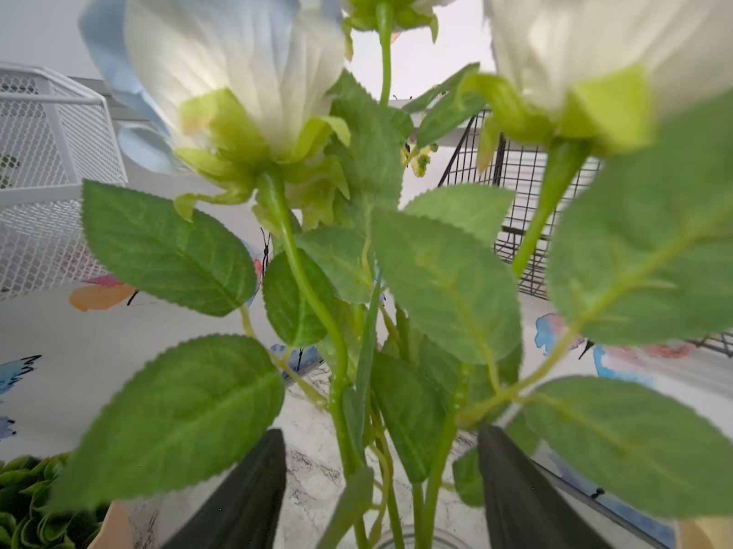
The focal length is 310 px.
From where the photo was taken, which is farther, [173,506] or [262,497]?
[173,506]

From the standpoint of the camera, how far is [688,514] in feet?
0.222

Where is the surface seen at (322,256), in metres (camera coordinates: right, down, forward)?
(-0.016, -0.006, 0.116)

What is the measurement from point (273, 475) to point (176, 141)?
0.094 meters

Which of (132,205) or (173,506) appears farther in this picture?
(173,506)

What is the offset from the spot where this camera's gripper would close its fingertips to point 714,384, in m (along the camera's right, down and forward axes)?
(0.319, 0.045, 0.180)

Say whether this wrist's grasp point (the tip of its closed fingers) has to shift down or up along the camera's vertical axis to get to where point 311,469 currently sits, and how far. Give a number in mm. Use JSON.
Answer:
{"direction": "down", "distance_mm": 175}

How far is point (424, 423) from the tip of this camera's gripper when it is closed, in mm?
33

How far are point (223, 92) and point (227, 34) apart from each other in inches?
0.46

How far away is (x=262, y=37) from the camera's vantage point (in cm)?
7.3

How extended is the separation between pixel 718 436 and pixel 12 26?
18.58 inches

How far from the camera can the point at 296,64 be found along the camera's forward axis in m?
0.078

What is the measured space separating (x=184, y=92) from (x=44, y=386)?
0.413 metres

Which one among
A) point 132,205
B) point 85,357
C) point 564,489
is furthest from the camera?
point 85,357

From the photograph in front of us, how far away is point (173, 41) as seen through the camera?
7.3 cm

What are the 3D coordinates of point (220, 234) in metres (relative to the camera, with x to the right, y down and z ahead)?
(-0.047, -0.012, 0.100)

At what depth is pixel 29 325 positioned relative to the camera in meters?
0.314

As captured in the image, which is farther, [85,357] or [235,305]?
[85,357]

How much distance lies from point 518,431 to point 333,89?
0.120 metres

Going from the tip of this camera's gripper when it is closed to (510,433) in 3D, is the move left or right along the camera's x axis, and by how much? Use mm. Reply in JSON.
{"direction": "right", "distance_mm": 46}

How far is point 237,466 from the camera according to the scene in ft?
0.253

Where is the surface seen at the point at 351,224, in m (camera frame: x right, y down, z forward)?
(-0.005, -0.018, 0.119)

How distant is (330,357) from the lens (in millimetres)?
131

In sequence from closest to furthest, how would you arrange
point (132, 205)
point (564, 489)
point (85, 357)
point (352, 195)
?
point (132, 205), point (352, 195), point (564, 489), point (85, 357)

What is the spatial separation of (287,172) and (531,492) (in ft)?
0.336

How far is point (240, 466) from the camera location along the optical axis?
0.077 metres

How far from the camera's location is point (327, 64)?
0.269 feet
